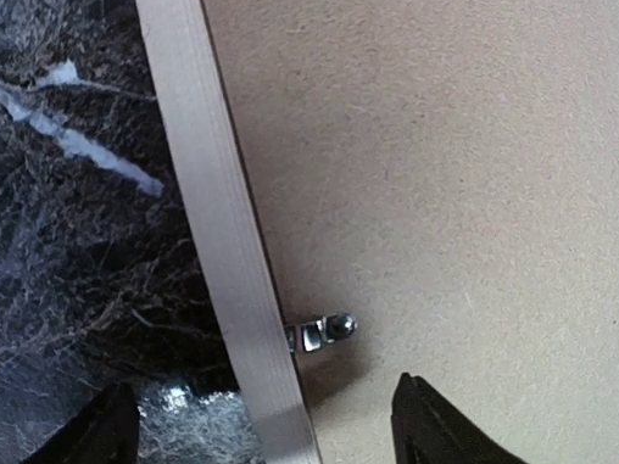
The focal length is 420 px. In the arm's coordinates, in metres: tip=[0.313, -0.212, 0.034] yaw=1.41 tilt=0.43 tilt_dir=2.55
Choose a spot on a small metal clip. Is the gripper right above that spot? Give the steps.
Small metal clip: pixel (308, 336)
Spot straight below the gripper: (256, 378)
Error right in the image ≈ 0.015 m
Error up in the image ≈ 0.011 m
Image right, in the arm's axes = (cos(yaw), sin(yaw)) = (cos(1.41), sin(1.41)) = (0.160, 0.987)
Image up, in the arm's axes = (-sin(yaw), cos(yaw)) = (-0.987, 0.160)
Move = error right × image right + error up × image up = 0.015 × (0.160, 0.987) + 0.011 × (-0.987, 0.160) = (-0.008, 0.017) m
Goal = tip + move = (0.313, -0.212) + (-0.008, 0.017) = (0.305, -0.195) m
Distance to move = √((-0.008)² + 0.017²) = 0.019 m
Lined up (within 0.02 m)? 0.019 < 0.02, so yes
